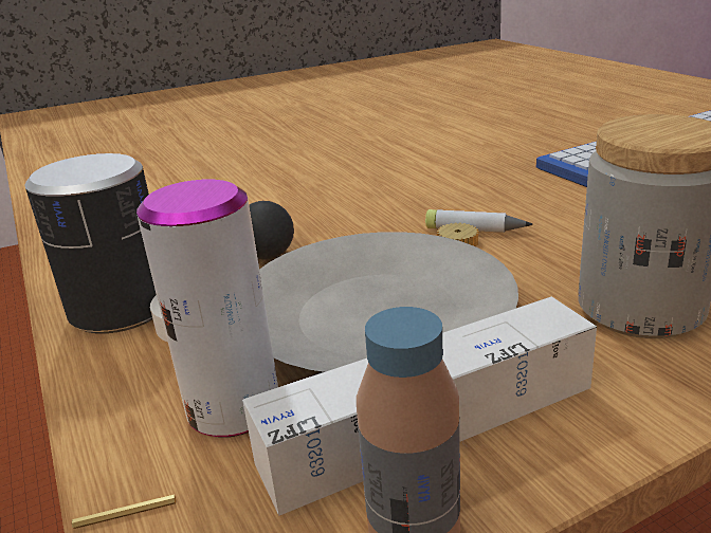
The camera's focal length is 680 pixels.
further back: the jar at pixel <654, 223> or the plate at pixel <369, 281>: plate
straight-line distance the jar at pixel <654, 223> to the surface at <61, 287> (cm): 38.7
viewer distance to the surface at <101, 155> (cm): 49.4
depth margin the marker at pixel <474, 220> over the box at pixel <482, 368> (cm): 24.1
